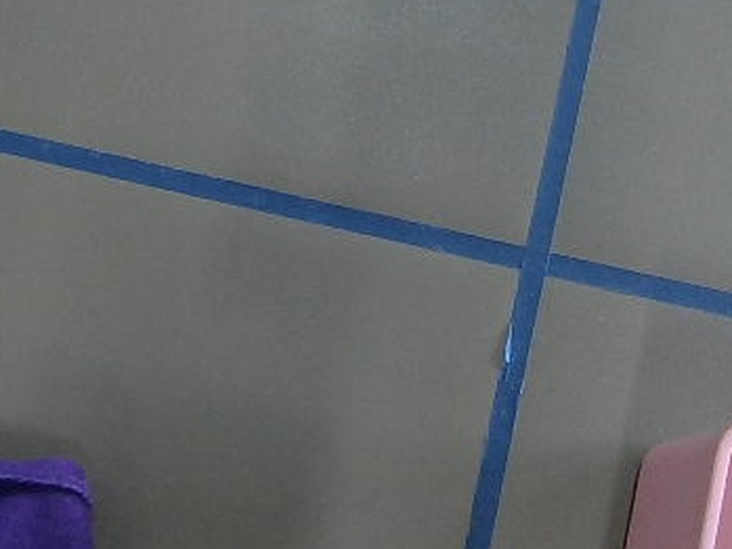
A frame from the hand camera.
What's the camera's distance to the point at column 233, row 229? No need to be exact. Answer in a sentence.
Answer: In camera coordinates, the point at column 233, row 229 has a depth of 0.41 m.
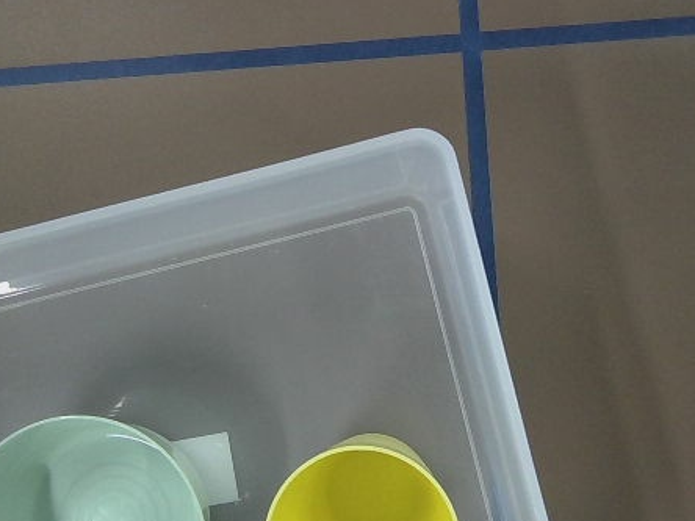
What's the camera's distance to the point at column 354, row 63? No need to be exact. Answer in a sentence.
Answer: In camera coordinates, the point at column 354, row 63 has a depth of 0.38 m.
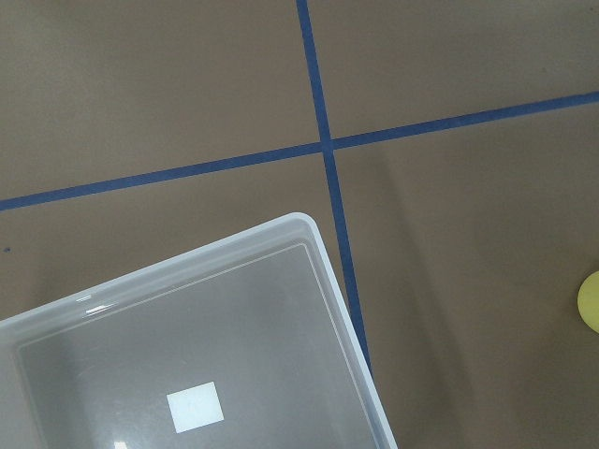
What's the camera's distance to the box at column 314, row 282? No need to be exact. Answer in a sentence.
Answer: In camera coordinates, the box at column 314, row 282 has a depth of 0.39 m.
